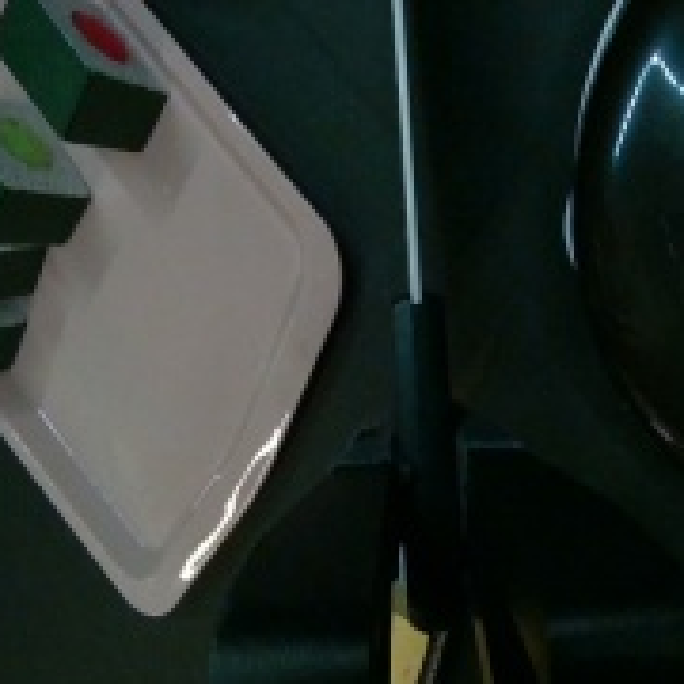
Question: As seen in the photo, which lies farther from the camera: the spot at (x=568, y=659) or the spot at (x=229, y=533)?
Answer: The spot at (x=229, y=533)

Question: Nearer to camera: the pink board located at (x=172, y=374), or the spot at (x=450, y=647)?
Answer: The spot at (x=450, y=647)

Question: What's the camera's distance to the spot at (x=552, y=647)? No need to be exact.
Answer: 69 mm

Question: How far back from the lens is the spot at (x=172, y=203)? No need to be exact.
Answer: 231 mm

